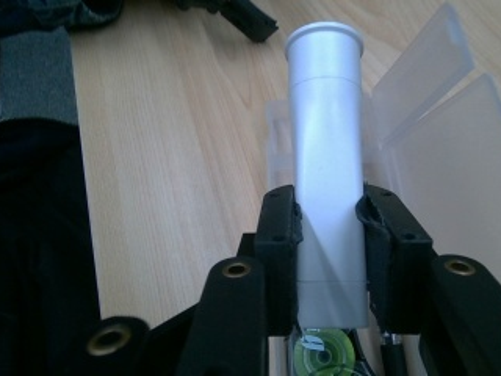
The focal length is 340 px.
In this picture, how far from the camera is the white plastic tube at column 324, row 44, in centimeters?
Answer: Roughly 10.5 centimeters
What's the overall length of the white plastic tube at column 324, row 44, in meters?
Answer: Roughly 0.089 meters
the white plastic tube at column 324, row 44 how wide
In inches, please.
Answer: Roughly 0.8 inches
